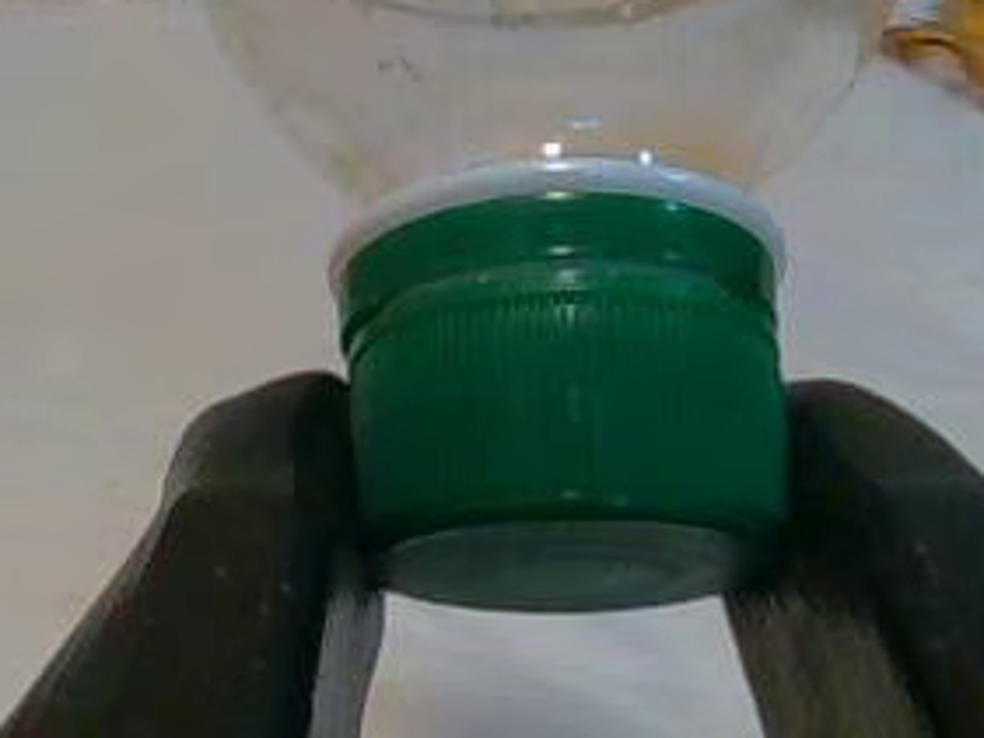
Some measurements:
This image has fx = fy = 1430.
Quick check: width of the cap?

about 2.7 cm

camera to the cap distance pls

about 8.0 cm

